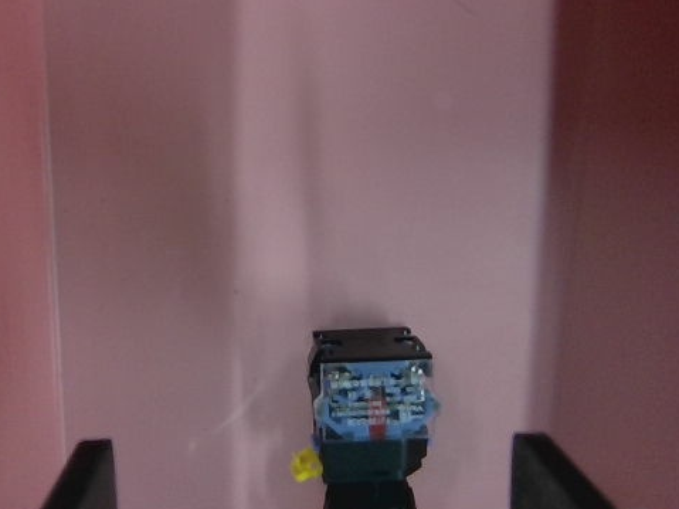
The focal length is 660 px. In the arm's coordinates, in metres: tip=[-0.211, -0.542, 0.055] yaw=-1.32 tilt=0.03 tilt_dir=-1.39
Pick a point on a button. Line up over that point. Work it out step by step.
Button: at (370, 433)
Going straight down, the gripper lands at: (292, 374)
Offset right in the image ≈ 0.020 m
Offset up in the image ≈ -0.007 m
Image right, in the arm's axes = (cos(yaw), sin(yaw)) = (cos(-1.32), sin(-1.32)) = (0.248, -0.969)
Image up, in the arm's axes = (-sin(yaw), cos(yaw)) = (0.969, 0.248)
Move = offset right × image right + offset up × image up = 0.020 × (0.248, -0.969) + (-0.007) × (0.969, 0.248) = (-0.002, -0.021) m
Target = tip + move = (-0.211, -0.542) + (-0.002, -0.021) = (-0.213, -0.563) m
Length of the move = √((-0.002)² + (-0.021)²) = 0.021 m
Lined up before the move (within 0.02 m)? 0.021 ≥ 0.02, so no
